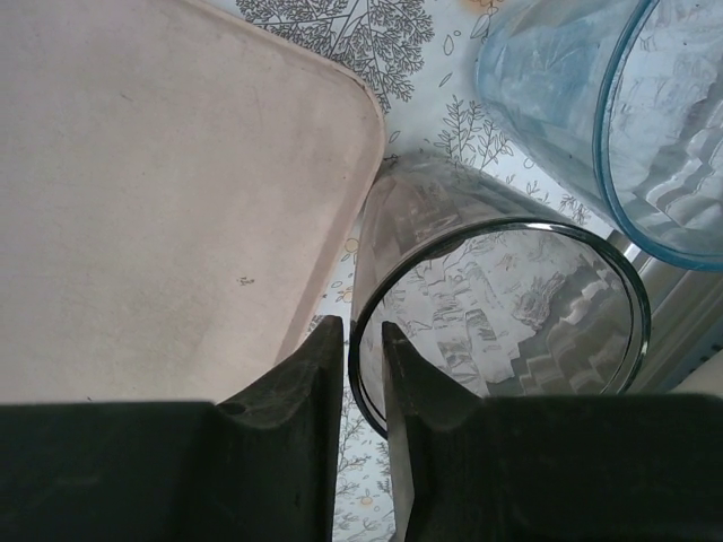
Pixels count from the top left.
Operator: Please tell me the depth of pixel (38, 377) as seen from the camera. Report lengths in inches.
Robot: The distance from the camera to pixel (38, 377) is 11.0 inches.
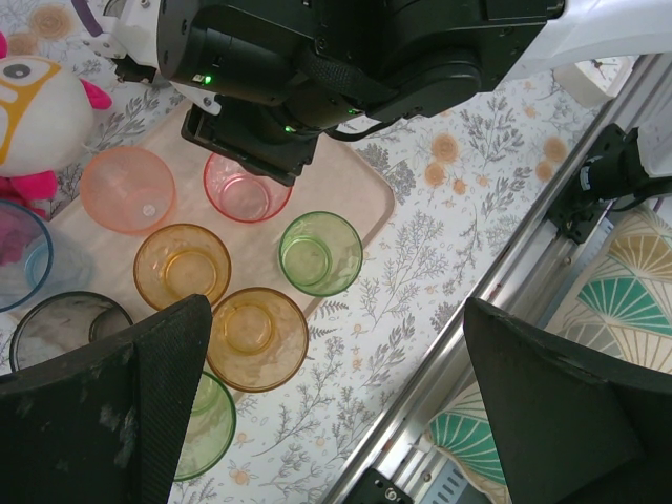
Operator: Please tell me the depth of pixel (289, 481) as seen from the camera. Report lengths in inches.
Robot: The distance from the camera to pixel (289, 481) is 18.0 inches.
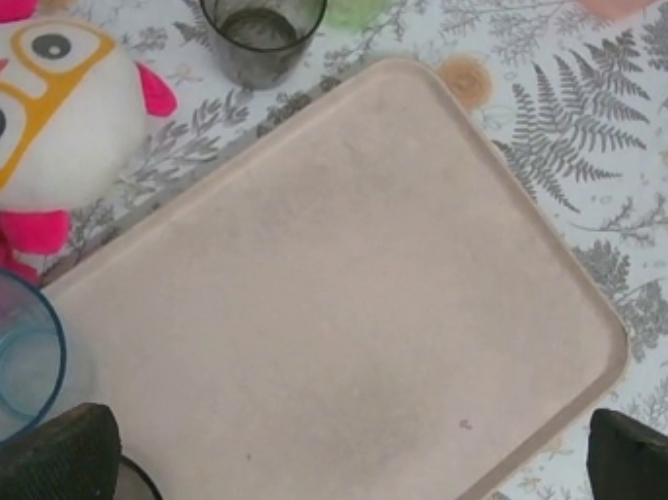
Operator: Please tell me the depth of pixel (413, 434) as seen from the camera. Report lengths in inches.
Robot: The distance from the camera to pixel (413, 434) is 19.0 inches.
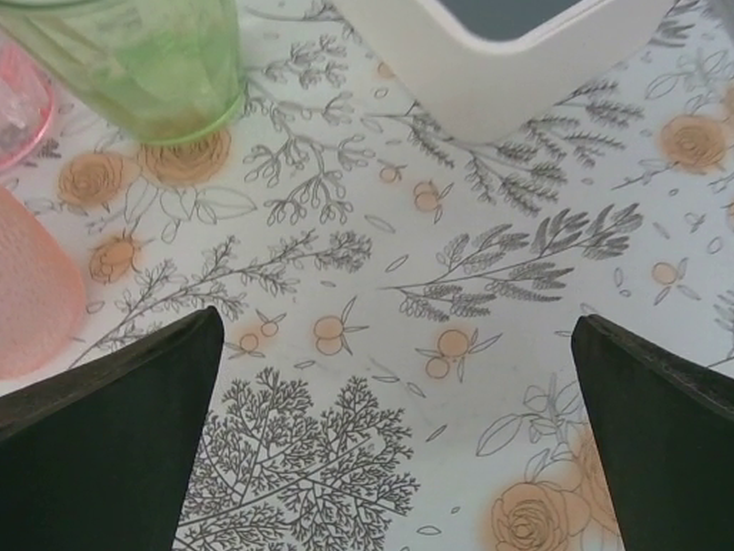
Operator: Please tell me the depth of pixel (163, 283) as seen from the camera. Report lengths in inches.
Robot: The distance from the camera to pixel (163, 283) is 8.9 inches.
